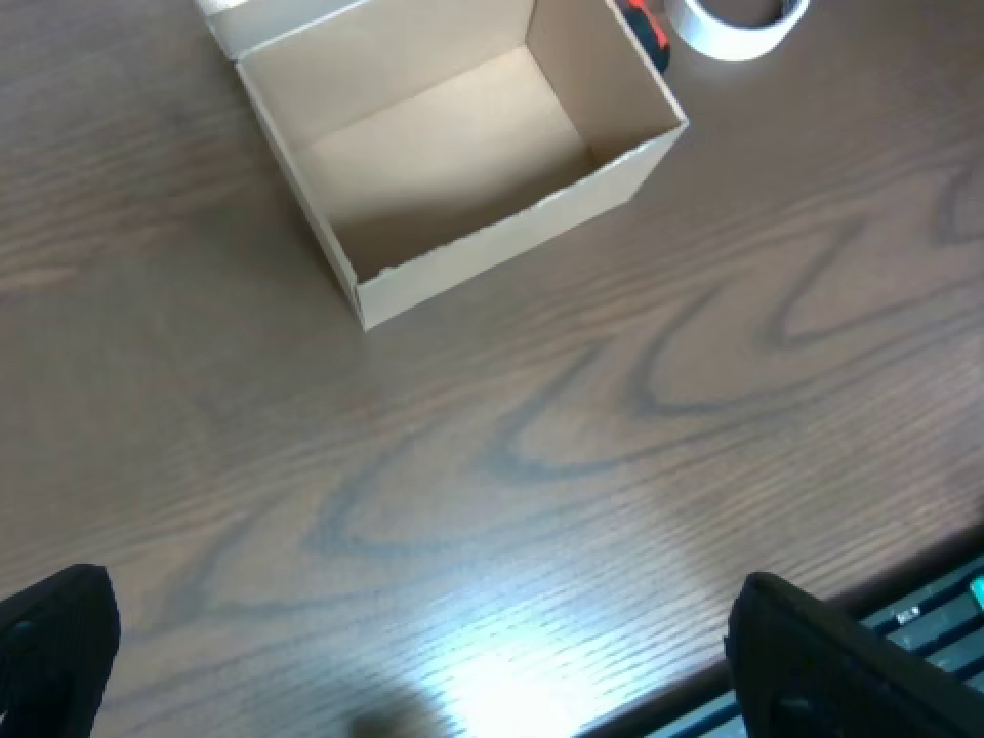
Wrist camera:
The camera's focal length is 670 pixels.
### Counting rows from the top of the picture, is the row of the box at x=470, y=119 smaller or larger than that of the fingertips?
The row number is smaller for the box at x=470, y=119.

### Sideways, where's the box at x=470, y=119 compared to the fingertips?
Something like 34 mm right.

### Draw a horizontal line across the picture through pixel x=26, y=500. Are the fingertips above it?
No.

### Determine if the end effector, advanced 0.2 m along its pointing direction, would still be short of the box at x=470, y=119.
yes

